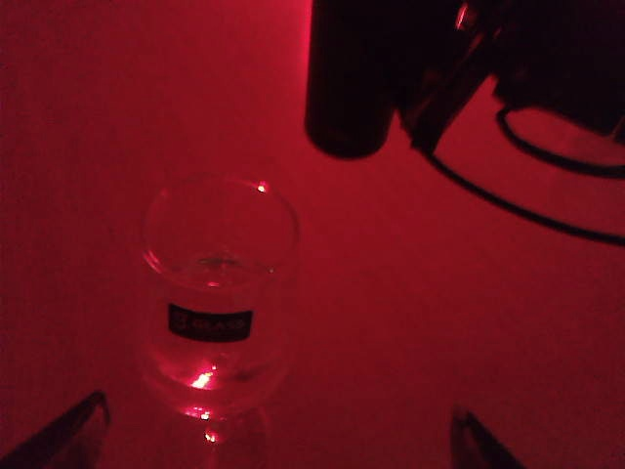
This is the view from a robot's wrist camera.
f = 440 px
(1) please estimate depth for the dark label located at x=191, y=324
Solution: Roughly 6.1in
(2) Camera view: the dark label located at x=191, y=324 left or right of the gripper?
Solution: Left
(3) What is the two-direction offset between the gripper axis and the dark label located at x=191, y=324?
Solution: Left: 1.4in, then down: 0.9in
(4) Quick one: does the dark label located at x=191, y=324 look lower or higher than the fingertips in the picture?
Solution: Higher
